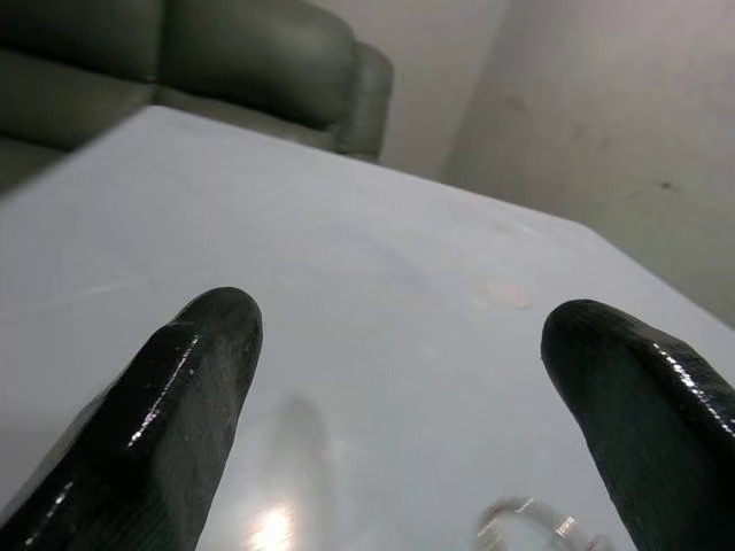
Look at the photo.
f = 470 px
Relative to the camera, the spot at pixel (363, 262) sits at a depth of 35 cm.
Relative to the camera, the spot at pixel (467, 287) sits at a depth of 38 cm.
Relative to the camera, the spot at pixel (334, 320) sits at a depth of 26 cm.
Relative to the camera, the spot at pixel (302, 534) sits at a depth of 14 cm.
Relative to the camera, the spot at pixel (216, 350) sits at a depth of 7 cm.
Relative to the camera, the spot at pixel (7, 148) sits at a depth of 92 cm.
